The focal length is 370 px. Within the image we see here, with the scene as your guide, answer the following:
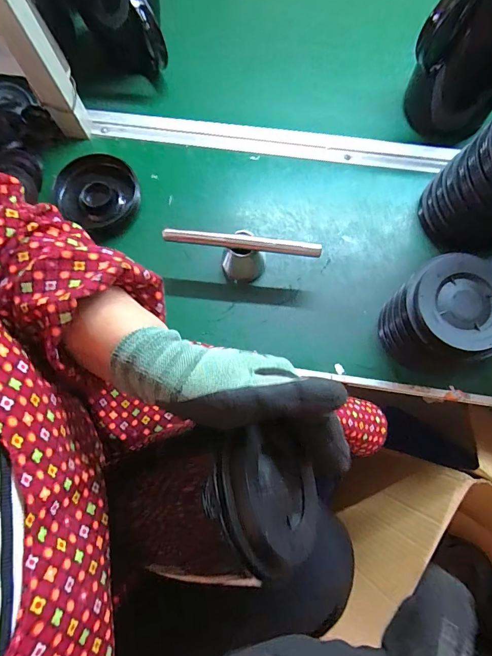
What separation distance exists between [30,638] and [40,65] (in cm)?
64.2

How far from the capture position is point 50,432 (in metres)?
0.240

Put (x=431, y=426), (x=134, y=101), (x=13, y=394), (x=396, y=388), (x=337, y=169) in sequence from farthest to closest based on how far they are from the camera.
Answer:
1. (x=431, y=426)
2. (x=134, y=101)
3. (x=337, y=169)
4. (x=396, y=388)
5. (x=13, y=394)

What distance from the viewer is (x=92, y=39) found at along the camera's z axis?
69.5 centimetres

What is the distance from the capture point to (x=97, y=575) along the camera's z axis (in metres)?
0.235

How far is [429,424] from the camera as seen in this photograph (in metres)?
0.888

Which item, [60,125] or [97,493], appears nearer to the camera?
[97,493]

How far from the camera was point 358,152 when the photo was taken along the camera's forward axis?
0.588 m

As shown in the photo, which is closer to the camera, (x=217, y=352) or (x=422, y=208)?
(x=217, y=352)

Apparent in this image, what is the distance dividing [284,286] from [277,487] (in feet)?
1.073

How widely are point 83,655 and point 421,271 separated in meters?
0.447

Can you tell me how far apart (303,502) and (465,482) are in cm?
32.1

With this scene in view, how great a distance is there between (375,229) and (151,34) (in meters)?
0.430

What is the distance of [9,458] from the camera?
0.206 m

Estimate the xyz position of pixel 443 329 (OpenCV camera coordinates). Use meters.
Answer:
(0.215, 0.004, 0.400)

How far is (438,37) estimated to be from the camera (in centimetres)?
49.7

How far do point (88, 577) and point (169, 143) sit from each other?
0.593 metres

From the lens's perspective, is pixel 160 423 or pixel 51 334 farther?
pixel 160 423

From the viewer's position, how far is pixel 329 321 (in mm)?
514

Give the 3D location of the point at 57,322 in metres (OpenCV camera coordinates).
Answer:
(-0.122, -0.002, 0.248)

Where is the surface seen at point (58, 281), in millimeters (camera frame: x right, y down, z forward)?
(-128, -30, 263)

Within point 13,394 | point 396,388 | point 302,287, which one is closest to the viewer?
point 13,394

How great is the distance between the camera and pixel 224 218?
574 millimetres
